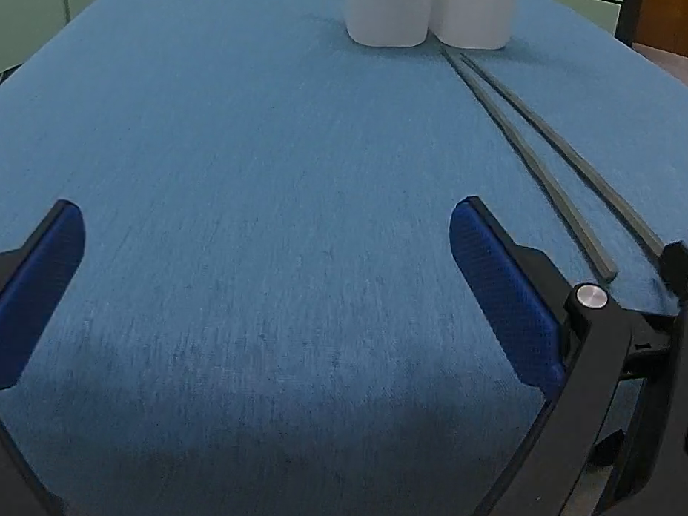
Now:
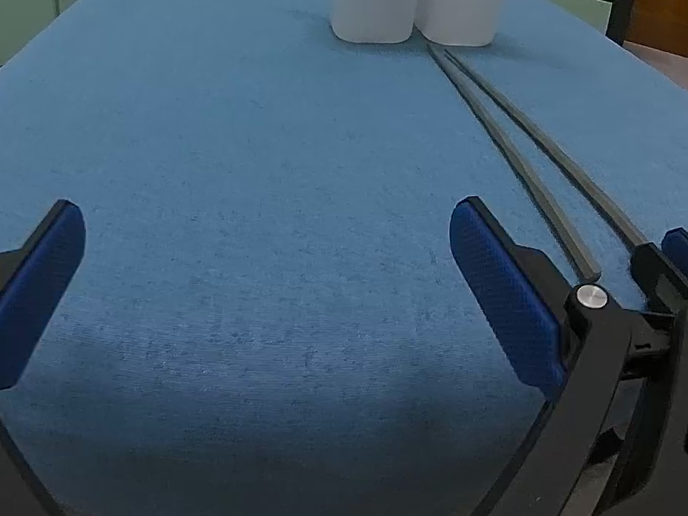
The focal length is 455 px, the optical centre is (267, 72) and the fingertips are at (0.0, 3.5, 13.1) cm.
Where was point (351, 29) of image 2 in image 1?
[366, 33]
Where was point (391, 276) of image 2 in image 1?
[412, 279]
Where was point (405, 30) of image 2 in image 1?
[419, 34]
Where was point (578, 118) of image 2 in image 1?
[592, 121]
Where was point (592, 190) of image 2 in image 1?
[608, 192]
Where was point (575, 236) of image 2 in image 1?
[592, 237]
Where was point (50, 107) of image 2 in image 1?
[67, 111]
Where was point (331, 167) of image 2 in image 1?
[351, 171]
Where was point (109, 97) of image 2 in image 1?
[125, 101]
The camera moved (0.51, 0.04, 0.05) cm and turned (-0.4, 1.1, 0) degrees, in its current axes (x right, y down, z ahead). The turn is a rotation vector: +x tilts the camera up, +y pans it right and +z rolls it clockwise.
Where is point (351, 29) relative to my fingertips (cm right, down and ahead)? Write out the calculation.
In image 1: (366, 33)
Lens distortion: small
With the camera's turn undone = (366, 33) rotated by (0.4, -1.1, 0) degrees = (357, 30)
Disparity in x = 357 - 351 = 6 px, too small to triangulate
Depth by eye ≈ 35.1 cm
Right of the camera = (x - centre x) × depth / focal length = (351 - 267) × 35.1 / 455 = 6.5 cm
Down from the camera = (y - centre y) × depth / focal length = (29 - 72) × 35.1 / 455 = -3.3 cm
Offset = (right, down, depth) - fingertips = (6.5, -3.3, 35.1) - (0.0, 3.5, 13.1) = (6.5, -6.8, 22.0) cm
Would closing now pinch that exact spot? no
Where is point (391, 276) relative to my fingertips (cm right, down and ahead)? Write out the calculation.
In image 1: (412, 279)
Lens distortion: too large to triangulate
Depth by eye ≈ 14.9 cm
Right of the camera ≈ 4.5 cm
Down from the camera ≈ 7.4 cm
Offset = (right, down, depth) - fingertips = (4.5, 7.4, 14.9) - (0.0, 3.5, 13.1) = (4.5, 3.9, 1.8) cm
Would closing now pinch that exact spot? no
